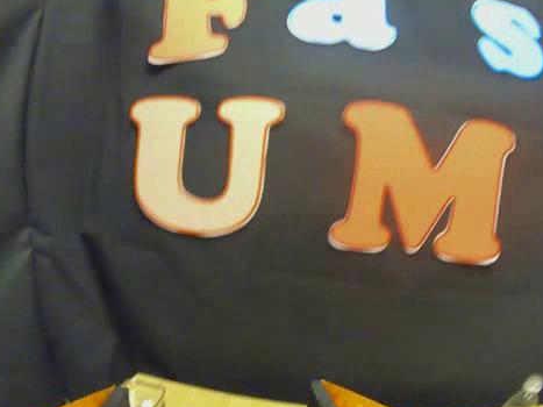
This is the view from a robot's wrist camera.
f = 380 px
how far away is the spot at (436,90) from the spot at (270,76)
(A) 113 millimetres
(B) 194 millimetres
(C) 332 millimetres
C
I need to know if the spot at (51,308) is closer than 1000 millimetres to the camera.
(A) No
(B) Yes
B
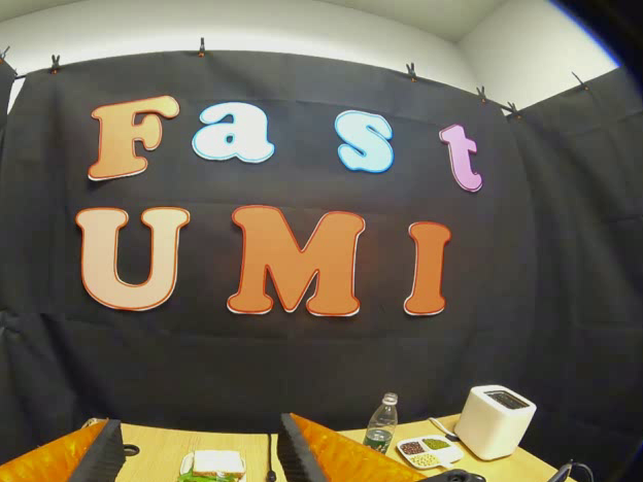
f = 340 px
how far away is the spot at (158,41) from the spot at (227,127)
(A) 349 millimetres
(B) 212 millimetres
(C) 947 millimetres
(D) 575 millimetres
D
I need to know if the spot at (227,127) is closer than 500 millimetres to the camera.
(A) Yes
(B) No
B
